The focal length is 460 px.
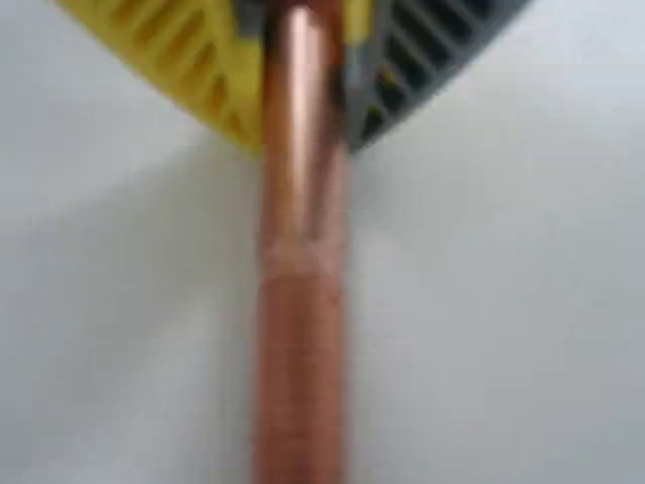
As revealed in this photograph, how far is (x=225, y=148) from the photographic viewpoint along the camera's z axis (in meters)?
0.123

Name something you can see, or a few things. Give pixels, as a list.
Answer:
- copper bolt [300,253]
